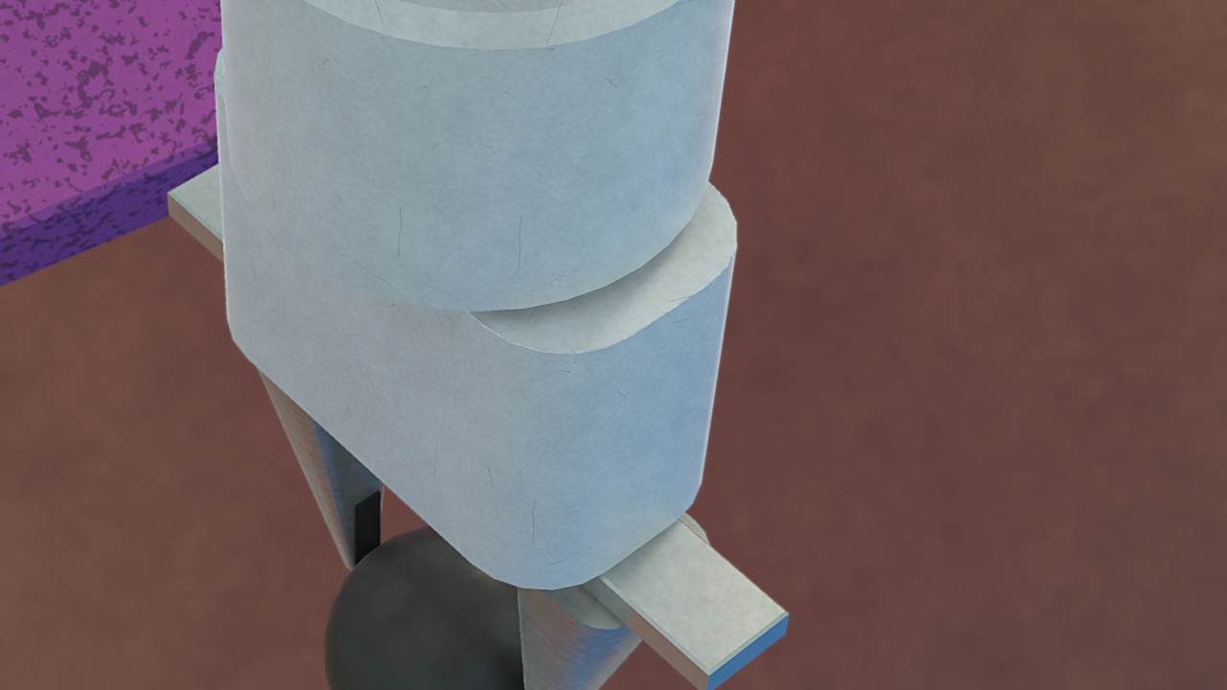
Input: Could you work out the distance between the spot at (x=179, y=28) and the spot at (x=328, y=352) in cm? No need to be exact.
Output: 33 cm
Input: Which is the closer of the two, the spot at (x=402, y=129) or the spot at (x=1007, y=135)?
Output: the spot at (x=402, y=129)
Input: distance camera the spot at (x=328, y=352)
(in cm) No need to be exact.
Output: 40 cm
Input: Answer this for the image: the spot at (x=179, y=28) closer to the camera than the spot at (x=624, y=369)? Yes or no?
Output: no
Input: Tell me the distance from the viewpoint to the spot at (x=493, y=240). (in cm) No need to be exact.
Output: 34 cm
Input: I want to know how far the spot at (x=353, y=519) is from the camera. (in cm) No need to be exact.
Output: 46 cm
